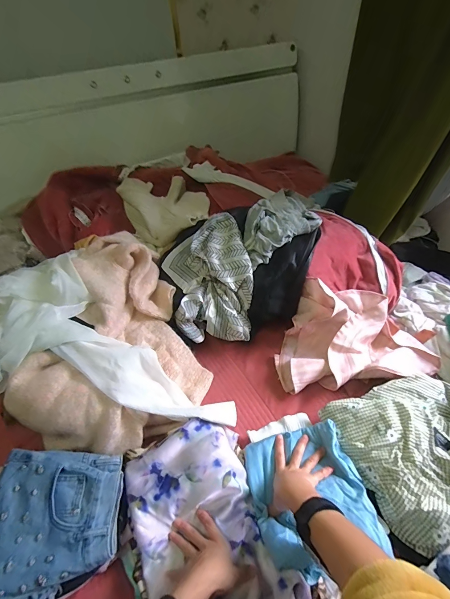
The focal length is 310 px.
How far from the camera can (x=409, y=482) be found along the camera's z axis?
0.535 metres

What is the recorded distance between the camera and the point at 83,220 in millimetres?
1027

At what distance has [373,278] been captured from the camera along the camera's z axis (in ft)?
2.696

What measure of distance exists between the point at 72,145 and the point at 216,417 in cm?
139.3

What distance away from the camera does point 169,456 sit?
1.944 feet

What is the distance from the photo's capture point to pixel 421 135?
2.707ft

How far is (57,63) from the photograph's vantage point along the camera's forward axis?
3.369 ft

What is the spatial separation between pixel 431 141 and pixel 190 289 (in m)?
0.732

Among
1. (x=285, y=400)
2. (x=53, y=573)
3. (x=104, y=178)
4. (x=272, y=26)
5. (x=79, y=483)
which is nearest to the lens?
(x=53, y=573)

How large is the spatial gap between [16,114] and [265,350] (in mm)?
1125

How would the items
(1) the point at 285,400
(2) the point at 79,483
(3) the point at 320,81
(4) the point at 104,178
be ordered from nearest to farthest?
(2) the point at 79,483
(1) the point at 285,400
(4) the point at 104,178
(3) the point at 320,81

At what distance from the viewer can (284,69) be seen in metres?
1.394

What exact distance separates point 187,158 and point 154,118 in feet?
2.376

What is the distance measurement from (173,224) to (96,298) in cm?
37.3

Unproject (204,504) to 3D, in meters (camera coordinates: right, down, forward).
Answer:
(-0.037, 0.367, 0.553)

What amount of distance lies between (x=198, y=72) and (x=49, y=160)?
76.5cm

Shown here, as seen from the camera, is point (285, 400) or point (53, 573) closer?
point (53, 573)

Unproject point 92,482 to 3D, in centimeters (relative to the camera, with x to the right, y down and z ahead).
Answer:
(-23.5, 32.5, 55.0)

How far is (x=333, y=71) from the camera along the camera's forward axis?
1.445 m

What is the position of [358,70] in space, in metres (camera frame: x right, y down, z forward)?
(0.459, -0.786, 1.062)

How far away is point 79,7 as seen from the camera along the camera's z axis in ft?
3.152

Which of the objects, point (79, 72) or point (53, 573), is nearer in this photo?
point (53, 573)

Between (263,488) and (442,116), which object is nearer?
(263,488)
